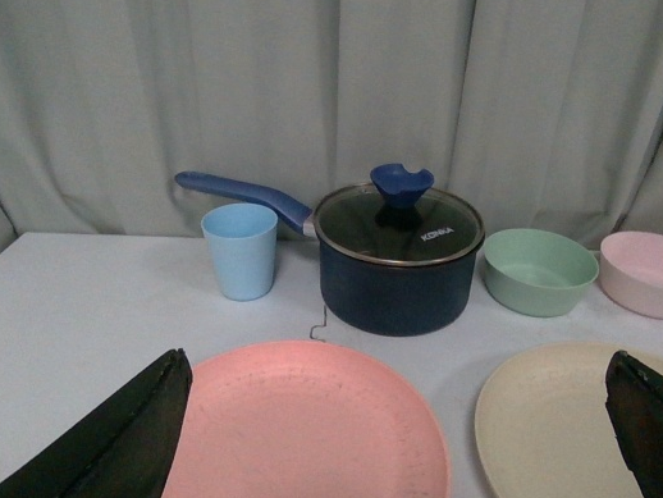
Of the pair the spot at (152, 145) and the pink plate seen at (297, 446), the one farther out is the spot at (152, 145).
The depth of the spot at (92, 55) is 50 cm.
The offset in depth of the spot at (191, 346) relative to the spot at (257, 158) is -8 cm.
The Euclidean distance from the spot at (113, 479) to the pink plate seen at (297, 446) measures 33 cm.
